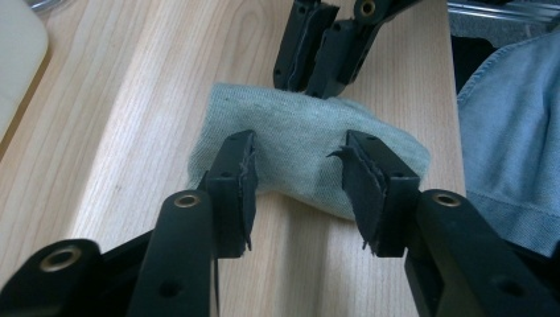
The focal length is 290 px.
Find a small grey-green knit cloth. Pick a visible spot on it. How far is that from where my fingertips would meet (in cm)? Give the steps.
Where the fingertips would meet: at (305, 163), depth ≈ 11.2 cm
Small grey-green knit cloth: at (300, 123), depth ≈ 9.3 cm
Ahead = object depth − fingertip depth = 9.3 − 11.2 = -1.9 cm
Right of the fingertips ≈ -0.3 cm
Down from the fingertips ≈ -1.3 cm
Distance = √(ahead² + right² + down²) = √((-1.9)² + (-0.3)² + (-1.3)²) = 2.3 cm
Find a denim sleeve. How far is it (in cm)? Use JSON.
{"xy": [507, 99], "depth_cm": 19.9}
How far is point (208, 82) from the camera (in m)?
0.150
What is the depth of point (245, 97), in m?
0.093
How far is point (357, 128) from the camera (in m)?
0.092
